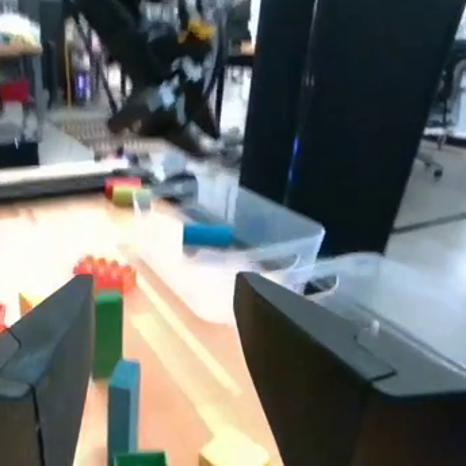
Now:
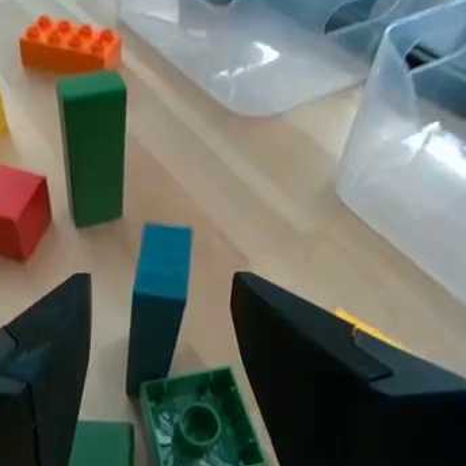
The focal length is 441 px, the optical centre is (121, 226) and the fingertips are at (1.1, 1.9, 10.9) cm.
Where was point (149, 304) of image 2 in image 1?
[116, 392]
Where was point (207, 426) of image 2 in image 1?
out of view
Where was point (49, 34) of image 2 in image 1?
[92, 265]
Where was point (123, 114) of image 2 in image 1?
[122, 311]
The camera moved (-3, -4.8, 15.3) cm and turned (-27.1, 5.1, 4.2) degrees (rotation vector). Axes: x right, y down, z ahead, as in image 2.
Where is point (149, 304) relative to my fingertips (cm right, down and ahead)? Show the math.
Same point in image 1: (116, 392)
Lens distortion: small
With the camera's turn undone = (116, 392) rotated by (27.1, -5.1, -4.2) degrees = (81, 178)
Disparity in y = 178 - 304 = -126 px
Pixels from centre = 178 - 226 = -48 px
Depth = (focal length × move down - pixels from centre × move ahead) / disparity = (441 × (-4.8) - (-48) × 15.3) / (-126) = (-2116.8 - (-734.4)) / (-126) = -1382.4 / (-126) = 11.0 cm
Right of the camera = (x - centre x) × depth / focal length = (149 - 121) × 11.0 / 441 = 0.7 cm
Down from the camera = (y - centre y) × depth / focal length = (304 - 226) × 11.0 / 441 = 1.9 cm
From the fingertips = (right, down, depth) - fingertips = (0.7, 1.9, 11.0) - (1.1, 1.9, 10.9) = (-0.4, 0.0, 0.1) cm
Between the fingers? yes
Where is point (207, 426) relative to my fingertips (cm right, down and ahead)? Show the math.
Same point in image 1: out of view, so can't triangulate
Estimated depth ≈ 14.1 cm
Right of the camera = (x - centre x) × depth / focal length = (207 - 121) × 14.1 / 441 = 2.7 cm
Down from the camera = (y - centre y) × depth / focal length = (426 - 226) × 14.1 / 441 = 6.4 cm
From the fingertips = (right, down, depth) - fingertips = (2.7, 6.4, 14.1) - (1.1, 1.9, 10.9) = (1.6, 4.5, 3.2) cm
Between the fingers? no
